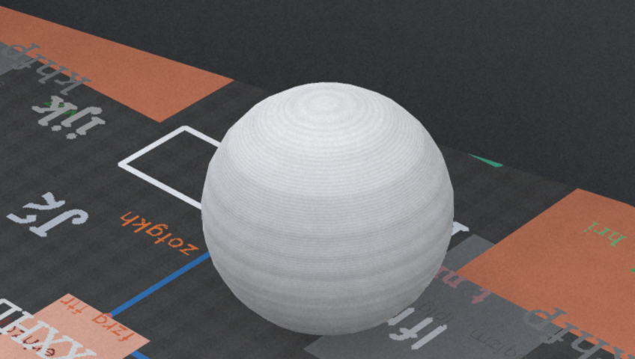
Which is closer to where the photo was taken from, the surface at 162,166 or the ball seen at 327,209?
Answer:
The ball seen at 327,209
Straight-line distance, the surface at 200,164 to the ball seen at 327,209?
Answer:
11.9 cm
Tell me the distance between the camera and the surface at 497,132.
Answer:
75.0 cm
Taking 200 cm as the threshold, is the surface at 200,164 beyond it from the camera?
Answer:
No
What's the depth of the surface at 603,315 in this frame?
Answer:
69.4 cm
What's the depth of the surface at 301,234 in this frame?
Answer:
64.7 cm
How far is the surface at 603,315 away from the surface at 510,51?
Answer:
8.6 cm
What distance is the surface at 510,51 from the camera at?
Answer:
73.2 cm
